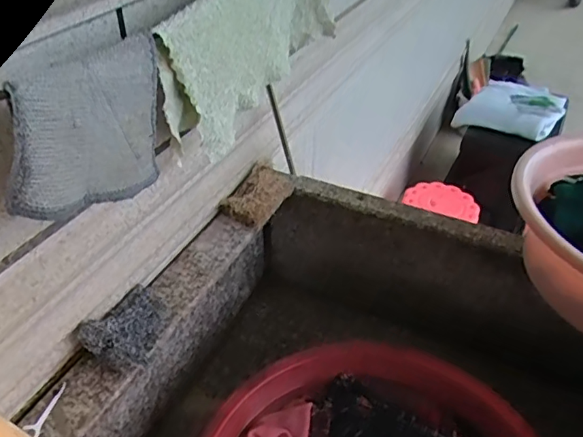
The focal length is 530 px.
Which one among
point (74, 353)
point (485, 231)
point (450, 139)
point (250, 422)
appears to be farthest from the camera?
point (450, 139)

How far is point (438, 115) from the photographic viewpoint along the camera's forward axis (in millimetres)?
2021

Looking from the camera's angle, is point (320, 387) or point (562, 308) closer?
point (562, 308)

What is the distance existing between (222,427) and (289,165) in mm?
374

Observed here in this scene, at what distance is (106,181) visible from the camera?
1.343 ft

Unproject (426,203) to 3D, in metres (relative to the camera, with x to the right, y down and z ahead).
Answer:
(0.423, -0.046, 1.659)

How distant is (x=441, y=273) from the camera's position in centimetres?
73.9

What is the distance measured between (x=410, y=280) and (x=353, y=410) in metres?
0.228

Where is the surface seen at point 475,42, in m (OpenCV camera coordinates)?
(0.668, -0.639, 1.932)

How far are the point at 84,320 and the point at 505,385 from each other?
2.018 ft

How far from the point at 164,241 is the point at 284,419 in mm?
247

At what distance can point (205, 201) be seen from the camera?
674 millimetres

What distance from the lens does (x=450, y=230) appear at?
2.280 feet

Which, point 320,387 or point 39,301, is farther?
point 320,387

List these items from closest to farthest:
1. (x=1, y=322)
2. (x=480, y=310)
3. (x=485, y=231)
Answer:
(x=1, y=322) < (x=485, y=231) < (x=480, y=310)

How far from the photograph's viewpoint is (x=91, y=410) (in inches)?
19.37

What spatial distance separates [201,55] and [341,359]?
0.396 meters

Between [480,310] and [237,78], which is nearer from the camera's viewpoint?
[237,78]

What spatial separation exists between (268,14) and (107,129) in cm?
24.9

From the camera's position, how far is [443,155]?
2.195 meters

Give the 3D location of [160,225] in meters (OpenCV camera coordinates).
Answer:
(-0.146, 0.008, 0.596)

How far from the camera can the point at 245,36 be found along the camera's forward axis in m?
0.534

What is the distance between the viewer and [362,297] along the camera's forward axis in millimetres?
839
